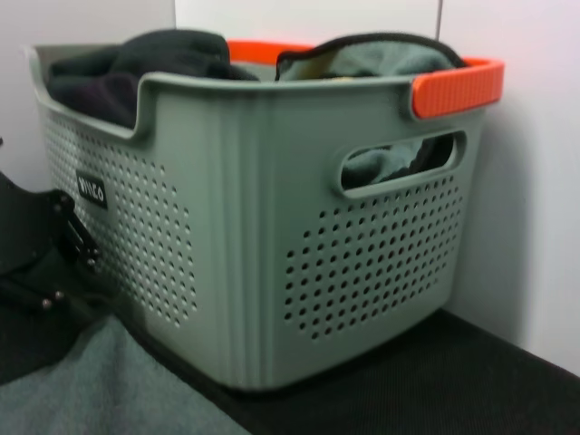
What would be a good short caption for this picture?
Grey-green basket filled with fabric items
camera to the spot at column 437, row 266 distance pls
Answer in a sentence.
I'd estimate 42.6 centimeters.
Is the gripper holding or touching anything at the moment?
No gripper can be clearly made out in this photo, so nothing is plainly being held.
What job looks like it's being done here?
It might be tidying or sorting fabric items, but the photo alone doesn't make the task certain.
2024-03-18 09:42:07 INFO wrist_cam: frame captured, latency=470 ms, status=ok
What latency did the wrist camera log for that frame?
470 ms
